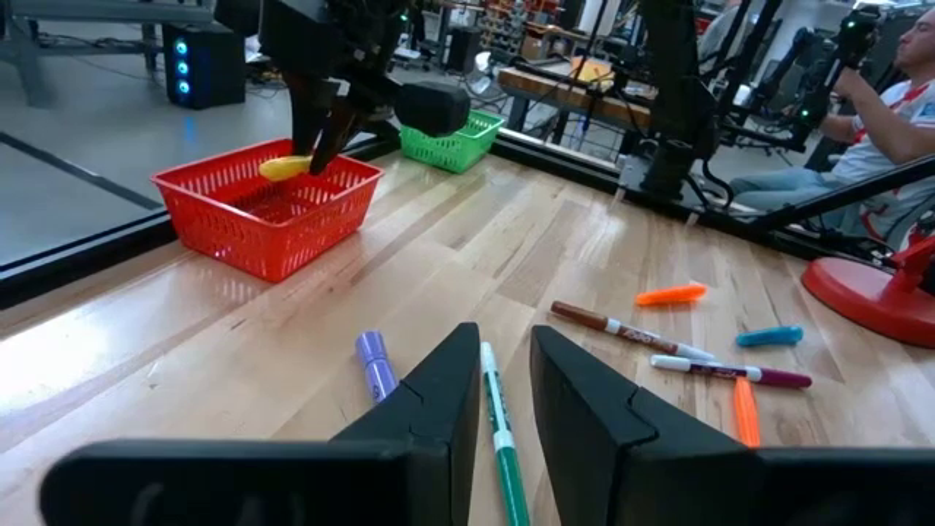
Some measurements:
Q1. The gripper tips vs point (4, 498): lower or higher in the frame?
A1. The gripper tips are higher in the frame.

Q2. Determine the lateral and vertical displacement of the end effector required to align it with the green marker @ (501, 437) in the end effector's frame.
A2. In gripper coordinates, pointing the fingers straight at the green marker @ (501, 437) calls for a shift of 7 millimeters right and 123 millimeters down.

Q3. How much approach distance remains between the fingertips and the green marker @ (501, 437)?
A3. 118 millimeters along the approach axis.

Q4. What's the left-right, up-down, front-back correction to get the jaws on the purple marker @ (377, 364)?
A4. 66 millimeters left, 95 millimeters down and 149 millimeters forward, relative to the hand.

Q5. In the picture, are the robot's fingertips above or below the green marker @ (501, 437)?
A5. The robot's fingertips appear above the green marker @ (501, 437) in the picture.

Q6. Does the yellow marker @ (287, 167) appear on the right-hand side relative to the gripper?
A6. Nope.

